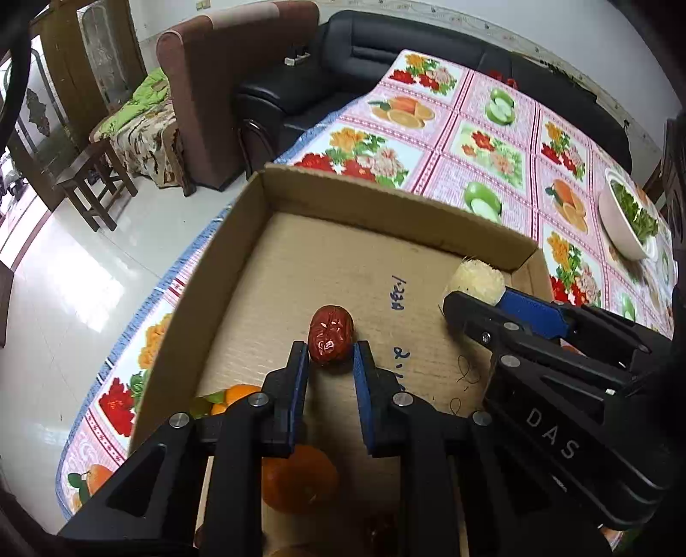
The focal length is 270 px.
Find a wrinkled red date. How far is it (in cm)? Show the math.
Location: (329, 339)
Edges: (327, 363), (334, 305)
Apparent size = √((334 - 327)² + (363 - 305)²) = 58 px
True size ≈ 2.8 cm
Distance from the camera = focal length × true size / apparent size = 270 × 2.8 / 58 = 13.0 cm
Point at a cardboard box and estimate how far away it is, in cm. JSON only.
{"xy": [303, 240], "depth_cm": 17.5}
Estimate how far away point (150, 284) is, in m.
1.045
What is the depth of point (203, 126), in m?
0.932
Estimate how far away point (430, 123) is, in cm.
26.4
